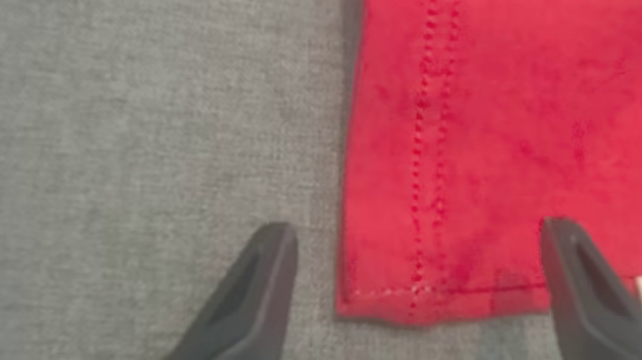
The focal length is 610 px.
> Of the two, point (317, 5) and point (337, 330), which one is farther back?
point (317, 5)
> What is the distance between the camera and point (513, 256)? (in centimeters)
11.2 centimeters
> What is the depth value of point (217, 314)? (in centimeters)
8.5 centimeters
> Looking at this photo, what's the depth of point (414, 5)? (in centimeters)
11.9 centimeters
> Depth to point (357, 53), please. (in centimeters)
13.0 centimeters
